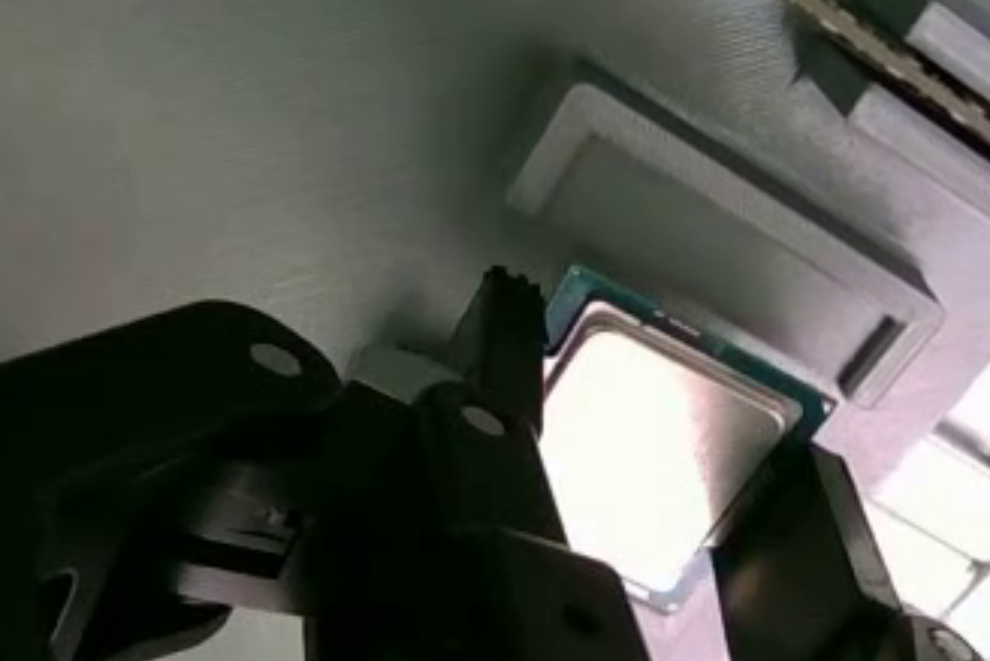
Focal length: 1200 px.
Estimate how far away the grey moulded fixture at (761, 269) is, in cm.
15.9
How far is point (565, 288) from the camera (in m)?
0.146
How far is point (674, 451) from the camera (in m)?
0.153
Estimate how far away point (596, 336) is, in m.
0.143
